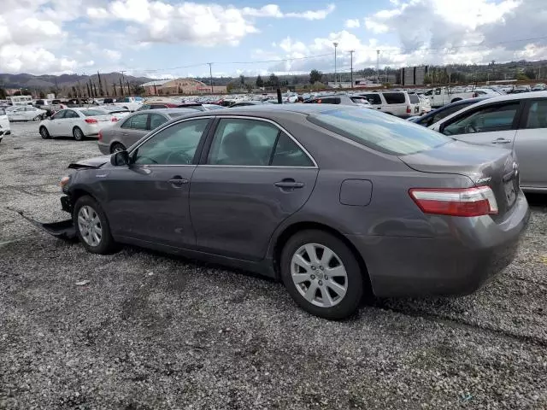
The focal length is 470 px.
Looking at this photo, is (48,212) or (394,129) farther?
(48,212)

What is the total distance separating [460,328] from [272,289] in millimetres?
1559

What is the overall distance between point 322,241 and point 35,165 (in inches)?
474

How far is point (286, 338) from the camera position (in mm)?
3275

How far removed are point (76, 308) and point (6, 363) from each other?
0.82m

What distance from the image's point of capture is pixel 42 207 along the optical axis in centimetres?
765

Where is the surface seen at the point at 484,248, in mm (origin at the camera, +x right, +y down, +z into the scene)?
(1295, 265, 2863)

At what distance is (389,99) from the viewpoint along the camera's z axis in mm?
22703

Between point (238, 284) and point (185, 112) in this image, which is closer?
point (238, 284)

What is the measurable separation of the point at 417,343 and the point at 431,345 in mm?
87

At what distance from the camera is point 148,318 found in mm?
3676

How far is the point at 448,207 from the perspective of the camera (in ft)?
9.28

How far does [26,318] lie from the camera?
3.76 m

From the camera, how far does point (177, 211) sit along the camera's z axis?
4.14 metres

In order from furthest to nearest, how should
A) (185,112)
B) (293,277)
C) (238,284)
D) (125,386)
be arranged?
(185,112), (238,284), (293,277), (125,386)

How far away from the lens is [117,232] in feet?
15.7

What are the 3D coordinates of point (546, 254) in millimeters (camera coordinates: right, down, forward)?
(2658, 487, 4535)

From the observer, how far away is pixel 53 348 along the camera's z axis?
3.27m

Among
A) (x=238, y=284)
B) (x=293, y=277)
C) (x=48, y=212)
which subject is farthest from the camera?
(x=48, y=212)

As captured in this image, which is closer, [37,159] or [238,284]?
[238,284]

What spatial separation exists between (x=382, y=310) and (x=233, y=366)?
128cm

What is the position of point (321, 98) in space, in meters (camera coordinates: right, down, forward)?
(2.18, -4.80, 21.03)

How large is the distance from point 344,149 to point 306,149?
0.98 feet
